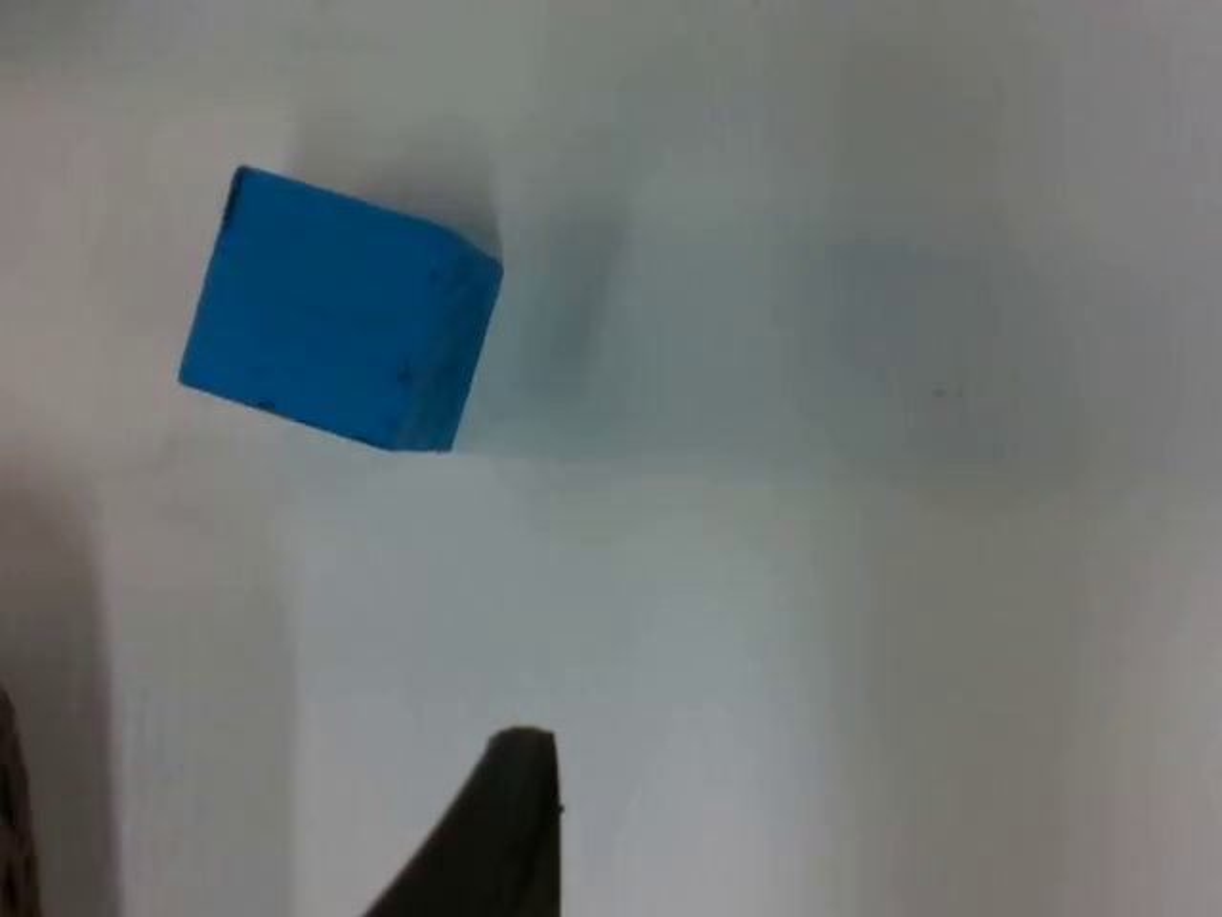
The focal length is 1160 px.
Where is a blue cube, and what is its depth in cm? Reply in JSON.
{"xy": [340, 312], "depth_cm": 24.0}
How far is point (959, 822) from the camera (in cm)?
27.3
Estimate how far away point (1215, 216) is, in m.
0.263
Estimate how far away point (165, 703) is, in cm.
29.9
